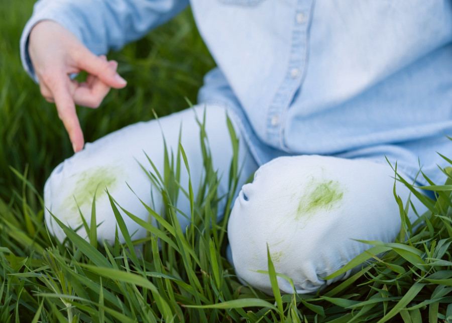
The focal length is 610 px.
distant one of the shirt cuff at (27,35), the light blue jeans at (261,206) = The shirt cuff.
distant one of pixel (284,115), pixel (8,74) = Pixel (8,74).
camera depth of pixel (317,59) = 68 cm.
